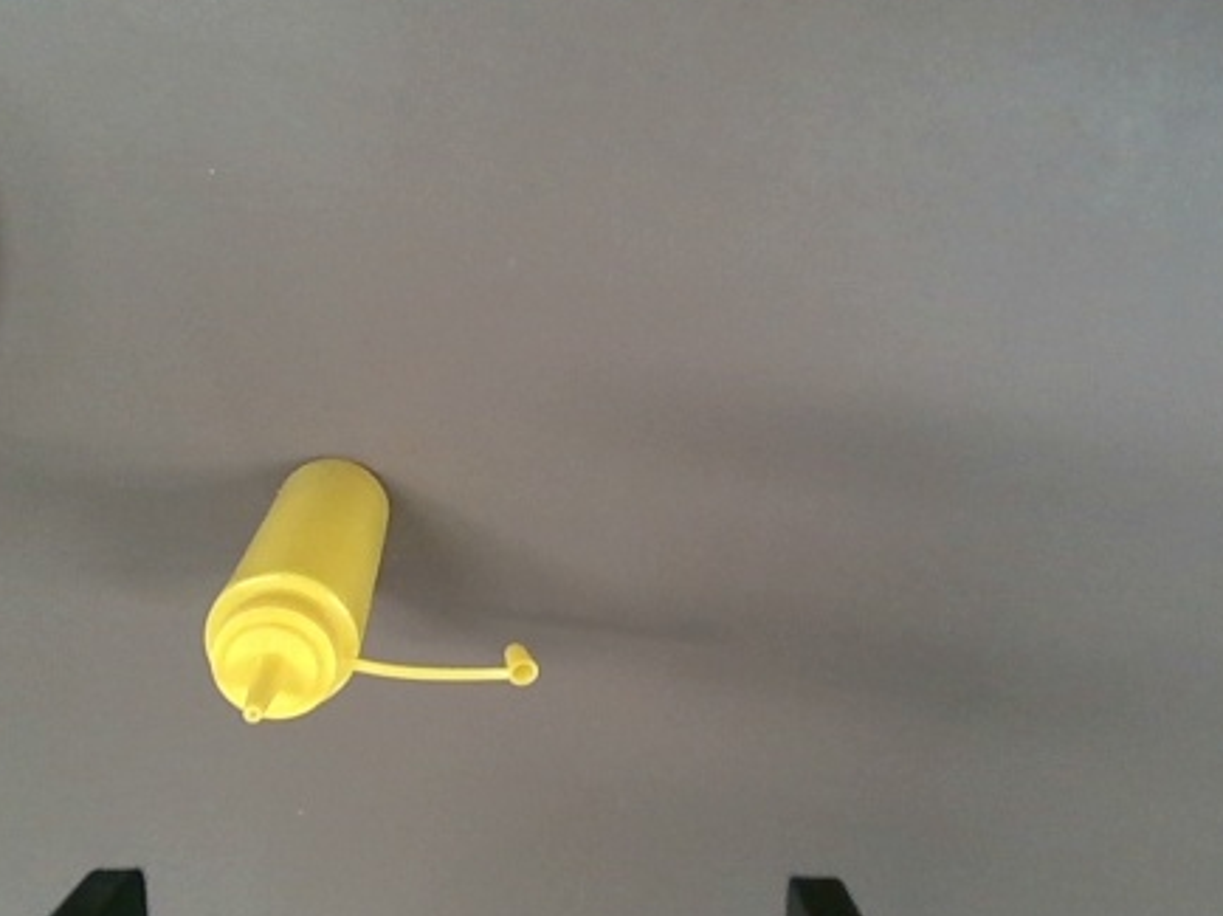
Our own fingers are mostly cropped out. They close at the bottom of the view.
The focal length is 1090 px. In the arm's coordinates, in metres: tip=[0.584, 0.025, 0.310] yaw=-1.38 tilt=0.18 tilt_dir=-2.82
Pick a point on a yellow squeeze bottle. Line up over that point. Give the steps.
Yellow squeeze bottle: pixel (288, 624)
Going straight down, the gripper lands at: (497, 434)
Gap right in the image: about -0.062 m
Gap up in the image: about -0.024 m
Image right, in the arm's axes = (cos(yaw), sin(yaw)) = (cos(-1.38), sin(-1.38)) = (0.190, -0.982)
Image up, in the arm's axes = (-sin(yaw), cos(yaw)) = (0.982, 0.190)
Move = gap right * image right + gap up * image up = -0.062 * (0.190, -0.982) + (-0.024) * (0.982, 0.190) = (-0.035, 0.056) m
Goal = tip + move = (0.584, 0.025) + (-0.035, 0.056) = (0.549, 0.081) m
Length of the move = sqrt((-0.035)^2 + 0.056^2) = 0.066 m
Lined up before the move (within 0.02 m)? 0.066 >= 0.02, so no
